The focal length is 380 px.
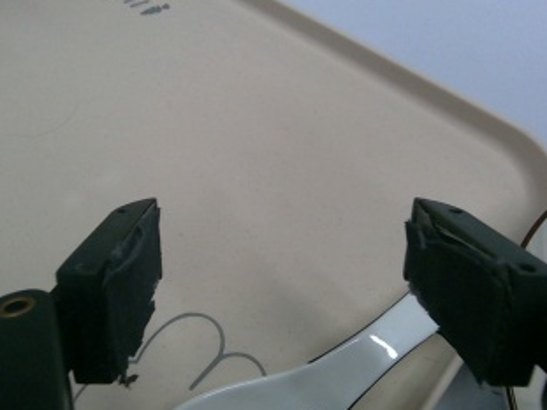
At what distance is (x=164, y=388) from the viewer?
13.7cm

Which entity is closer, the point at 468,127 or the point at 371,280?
the point at 371,280

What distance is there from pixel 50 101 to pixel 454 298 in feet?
0.726

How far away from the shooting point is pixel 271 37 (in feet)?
0.769

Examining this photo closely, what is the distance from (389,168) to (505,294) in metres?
0.124

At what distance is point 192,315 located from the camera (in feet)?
0.494

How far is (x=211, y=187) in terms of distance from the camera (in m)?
0.181

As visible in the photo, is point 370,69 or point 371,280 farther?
point 370,69

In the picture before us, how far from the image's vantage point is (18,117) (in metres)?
0.202

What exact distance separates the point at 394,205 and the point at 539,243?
2.19 inches

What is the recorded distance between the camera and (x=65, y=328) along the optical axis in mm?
65

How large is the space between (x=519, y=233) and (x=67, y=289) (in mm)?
174

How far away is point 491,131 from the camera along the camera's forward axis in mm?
194

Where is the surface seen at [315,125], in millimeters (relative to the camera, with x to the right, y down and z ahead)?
(22, -41, 200)

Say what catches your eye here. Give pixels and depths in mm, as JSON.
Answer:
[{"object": "white spoon", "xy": [319, 379], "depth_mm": 134}]

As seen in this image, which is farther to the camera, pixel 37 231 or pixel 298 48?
pixel 298 48

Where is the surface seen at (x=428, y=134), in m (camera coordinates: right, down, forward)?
(0.078, -0.036, 0.198)

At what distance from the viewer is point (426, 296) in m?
0.092
